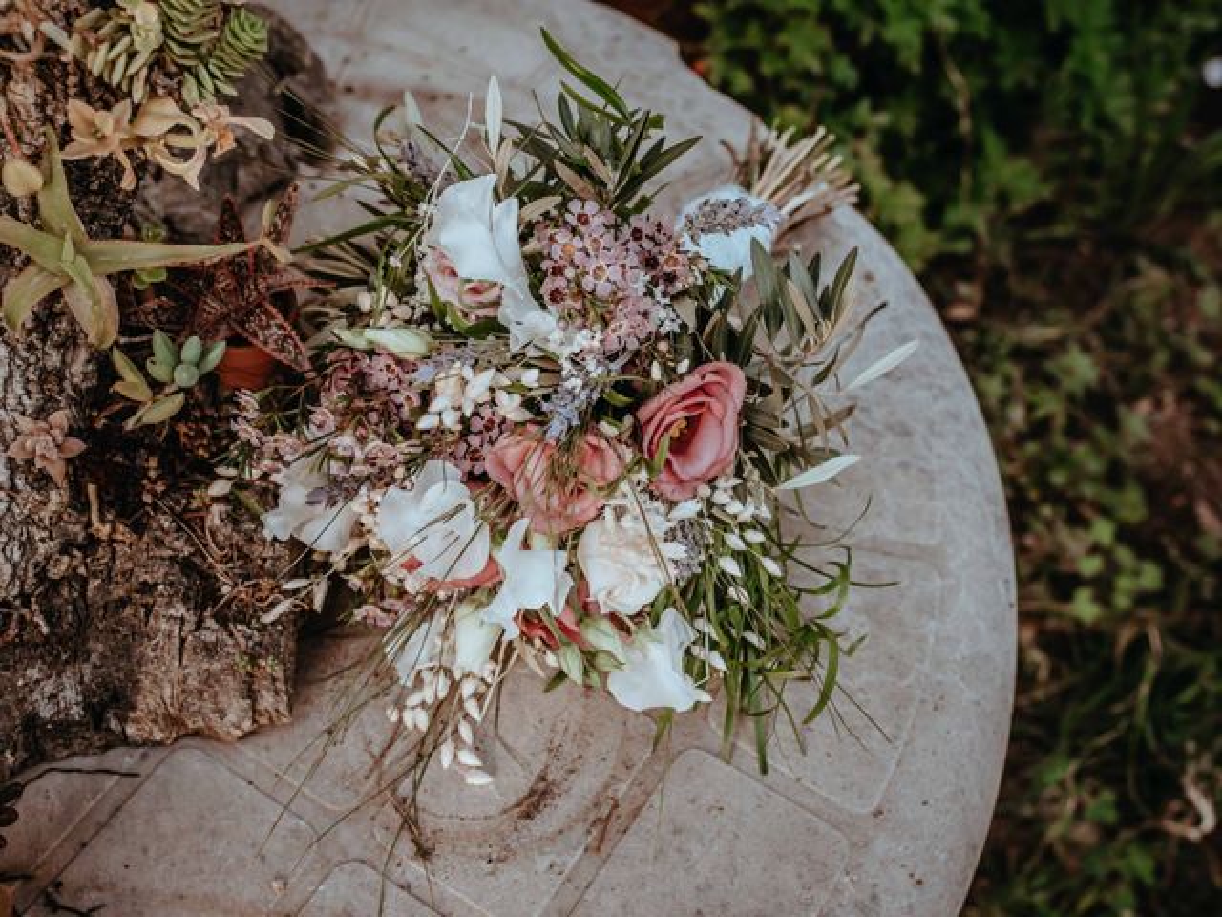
The camera sees the starfish-shaped dried plant at (251,289) at a depth of 911 mm.
distance from the starfish-shaped dried plant at (251,289) to the pink rose at (694,428) is roughly 254 mm
The vector from the white filler flower at (489,253) to the succulent plant at (165,373) has a length of 192 mm.
In the real scene, the flower arrangement at (569,417) and the green leaf at (153,255) are separated by 227 mm, point to point.
The pink rose at (694,428) sits 848 mm from the camera.
The direct distance between point (951,765) and point (587,719) works out to 212 mm.
Measured from the camera, the white filler flower at (489,253) is 836 mm away.
